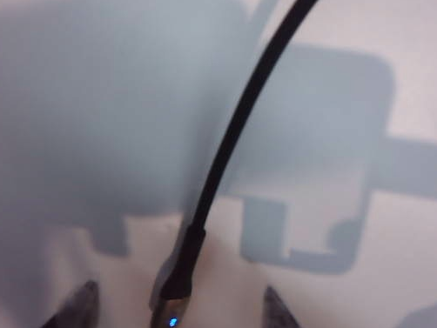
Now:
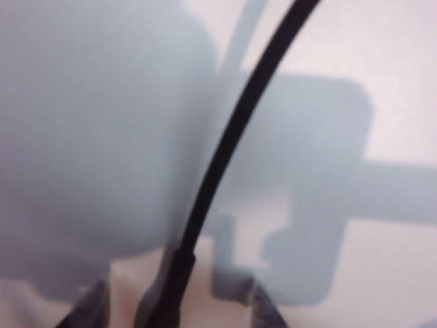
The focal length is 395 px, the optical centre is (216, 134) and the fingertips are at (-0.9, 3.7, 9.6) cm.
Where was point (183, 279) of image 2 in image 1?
[195, 250]
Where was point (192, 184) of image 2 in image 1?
[209, 161]
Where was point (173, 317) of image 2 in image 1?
[186, 283]
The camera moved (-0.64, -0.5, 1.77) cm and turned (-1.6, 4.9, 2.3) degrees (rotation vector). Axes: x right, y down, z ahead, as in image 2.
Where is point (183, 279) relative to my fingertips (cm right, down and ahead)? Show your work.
Same point in image 1: (195, 250)
Lens distortion: small
With the camera's turn undone = (195, 250) rotated by (1.6, -4.9, -2.3) degrees = (166, 240)
Shift in y = 240 - 279 = -39 px
Pixels from centre = 240 - 134 = 106 px
Depth = (focal length · move down - pixels from centre · move ahead) / shift = (395 · (-0.5) - 106 · 1.77) / (-39) = (-197.5 - 187.62) / (-39) = -385.12 / (-39) = 9.9 cm
Right of the camera = (x - centre x) · depth / focal length = (183 - 216) · 9.9 / 395 = -0.8 cm
Down from the camera = (y - centre y) · depth / focal length = (279 - 134) · 9.9 / 395 = 3.6 cm
From the fingertips = (right, down, depth) - fingertips = (-0.8, 3.6, 9.9) - (-0.9, 3.7, 9.6) = (0.1, -0.1, 0.3) cm
Is that point where the fingertips would close? yes
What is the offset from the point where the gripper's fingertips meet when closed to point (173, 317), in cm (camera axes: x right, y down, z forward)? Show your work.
Same point in image 1: (186, 283)
Lens distortion: small
With the camera's turn undone = (186, 283) rotated by (1.6, -4.9, -2.3) degrees = (158, 274)
Shift in y = 274 - 317 = -43 px
Pixels from centre = 274 - 134 = 140 px
Depth = (focal length · move down - pixels from centre · move ahead) / shift = (395 · (-0.5) - 140 · 1.77) / (-43) = (-197.5 - 247.8) / (-43) = -445.3 / (-43) = 10.4 cm
Right of the camera = (x - centre x) · depth / focal length = (173 - 216) · 10.4 / 395 = -1.1 cm
Down from the camera = (y - centre y) · depth / focal length = (317 - 134) · 10.4 / 395 = 4.8 cm
From the fingertips = (right, down, depth) - fingertips = (-1.1, 4.8, 10.4) - (-0.9, 3.7, 9.6) = (-0.2, 1.1, 0.8) cm
Is that point where the fingertips would close? maybe
